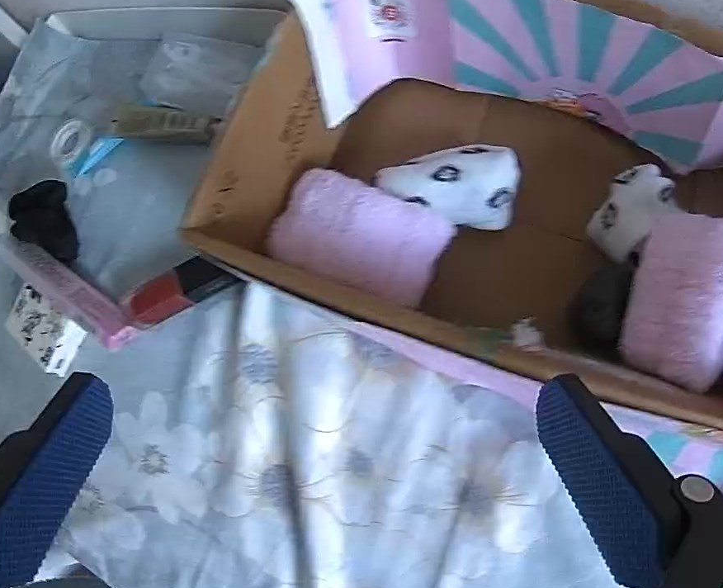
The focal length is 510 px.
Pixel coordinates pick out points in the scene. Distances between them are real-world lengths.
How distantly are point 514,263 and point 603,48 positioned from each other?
11.9 cm

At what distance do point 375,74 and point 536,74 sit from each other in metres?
0.093

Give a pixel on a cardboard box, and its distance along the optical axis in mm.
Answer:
[240, 201], 227 mm

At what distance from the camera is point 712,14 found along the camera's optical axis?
0.551ft

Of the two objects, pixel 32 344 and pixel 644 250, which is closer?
pixel 644 250

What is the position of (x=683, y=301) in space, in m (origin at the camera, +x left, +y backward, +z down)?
(-0.140, -0.188, 0.008)

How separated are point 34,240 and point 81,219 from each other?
0.135ft

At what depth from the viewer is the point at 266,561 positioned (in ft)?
0.825

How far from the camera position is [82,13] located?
330 millimetres

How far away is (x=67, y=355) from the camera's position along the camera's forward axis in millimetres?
305

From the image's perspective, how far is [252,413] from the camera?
0.273 m

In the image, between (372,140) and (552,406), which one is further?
(372,140)

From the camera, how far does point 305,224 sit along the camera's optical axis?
0.800 ft

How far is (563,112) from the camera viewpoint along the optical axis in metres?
0.267

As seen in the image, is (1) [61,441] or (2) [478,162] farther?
(2) [478,162]

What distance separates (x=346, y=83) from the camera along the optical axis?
264 millimetres

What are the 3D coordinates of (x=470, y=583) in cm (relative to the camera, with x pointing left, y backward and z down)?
(-5.8, -23.0, 15.2)

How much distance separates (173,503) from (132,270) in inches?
6.00
